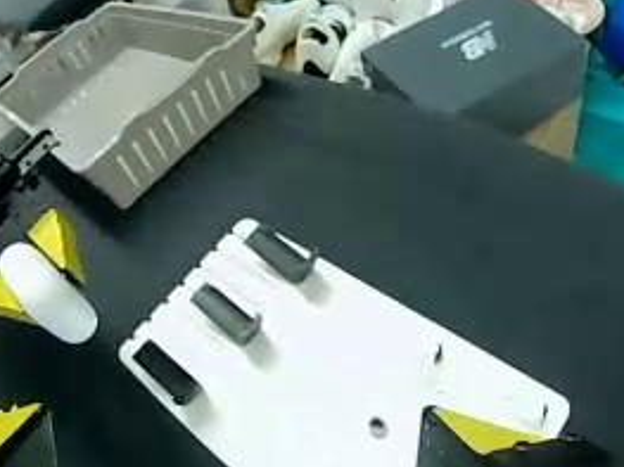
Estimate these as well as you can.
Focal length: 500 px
Q: Give the depth of point (107, 283) relative to the camera. Answer in cm.
A: 43.0
Q: For this image, determine the depth of point (525, 302). Answer in cm.
A: 33.0
Q: Could you estimate how far point (112, 375) is from the camera, in cm?
A: 36.9
Q: Point (349, 399) is less than 10 cm from camera, true? (yes/no)
A: no
Q: Are the camera and point (513, 205) separated by more than 80 cm? (yes/no)
A: no
Q: How far does point (198, 323) lie from the point of view of this shot, in cm?
A: 37.3
Q: What distance is point (561, 174) from the camera at, in cm?
A: 38.6
